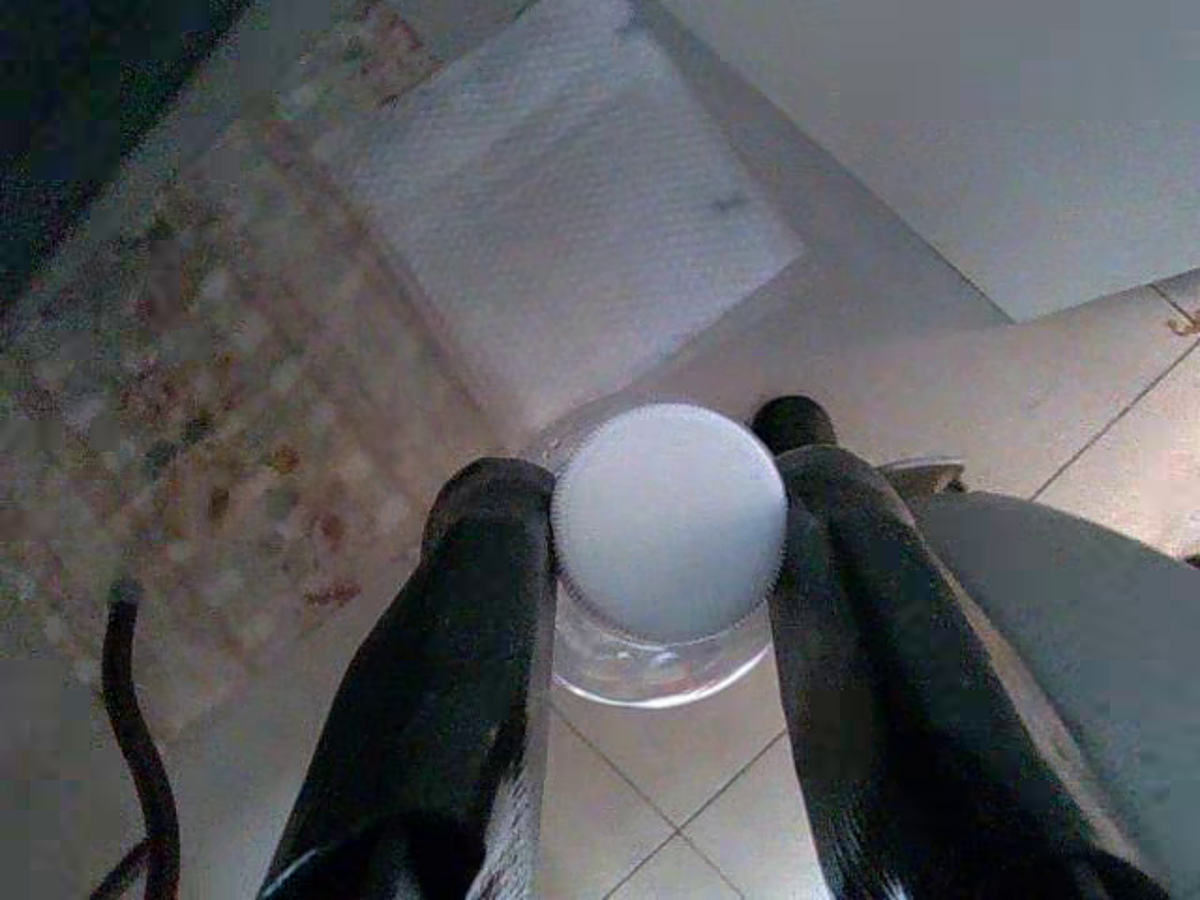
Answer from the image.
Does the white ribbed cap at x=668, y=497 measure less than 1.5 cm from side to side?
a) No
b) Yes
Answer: a) No
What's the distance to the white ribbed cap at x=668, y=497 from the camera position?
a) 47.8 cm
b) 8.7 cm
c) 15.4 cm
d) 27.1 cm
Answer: b) 8.7 cm
